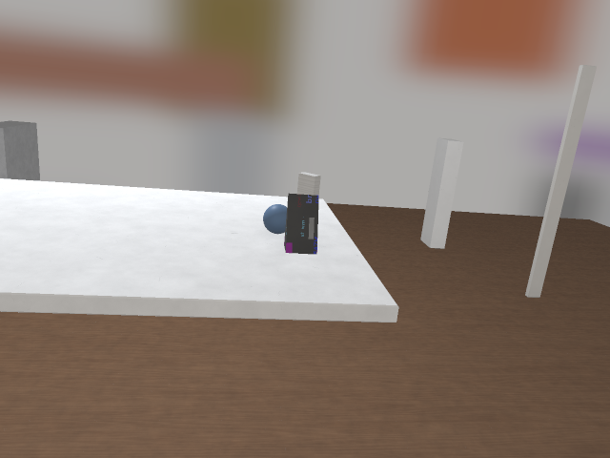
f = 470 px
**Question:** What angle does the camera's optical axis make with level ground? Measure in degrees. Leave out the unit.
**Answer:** 16

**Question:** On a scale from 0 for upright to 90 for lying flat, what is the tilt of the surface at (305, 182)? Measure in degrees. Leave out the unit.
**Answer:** 0

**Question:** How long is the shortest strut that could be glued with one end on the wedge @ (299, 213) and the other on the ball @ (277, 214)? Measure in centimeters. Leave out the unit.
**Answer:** 5.0

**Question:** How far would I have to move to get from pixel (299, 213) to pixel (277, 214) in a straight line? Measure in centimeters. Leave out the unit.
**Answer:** 8.4

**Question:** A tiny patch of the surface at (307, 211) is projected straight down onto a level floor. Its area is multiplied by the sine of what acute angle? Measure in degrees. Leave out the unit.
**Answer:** 24

